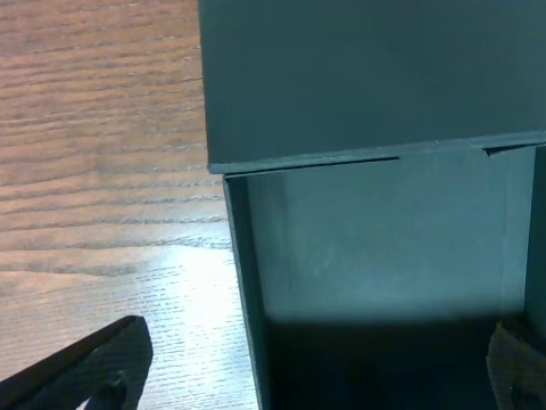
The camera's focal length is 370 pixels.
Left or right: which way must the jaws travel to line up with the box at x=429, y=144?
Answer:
Right for the box at x=429, y=144.
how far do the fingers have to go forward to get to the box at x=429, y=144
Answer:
0.081m more.
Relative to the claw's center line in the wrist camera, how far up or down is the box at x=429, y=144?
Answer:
Jog 0.027m up.
